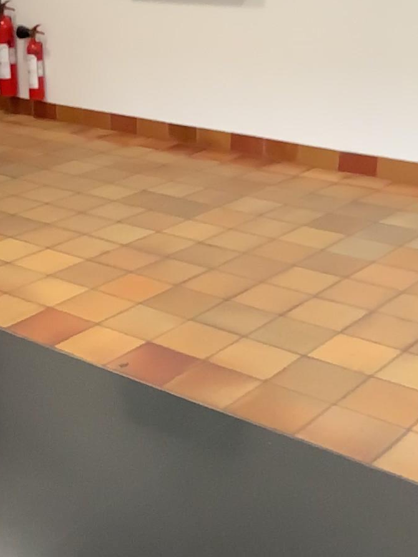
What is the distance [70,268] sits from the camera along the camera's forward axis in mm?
4192

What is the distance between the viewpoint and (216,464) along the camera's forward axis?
2.80 m

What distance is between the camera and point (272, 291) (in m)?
4.00

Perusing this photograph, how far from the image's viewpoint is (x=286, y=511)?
2600 millimetres

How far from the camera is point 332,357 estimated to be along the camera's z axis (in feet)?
11.3

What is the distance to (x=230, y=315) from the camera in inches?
149

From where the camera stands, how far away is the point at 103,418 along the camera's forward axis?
3028 mm

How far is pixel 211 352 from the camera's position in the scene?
347cm

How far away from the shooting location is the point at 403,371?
337cm
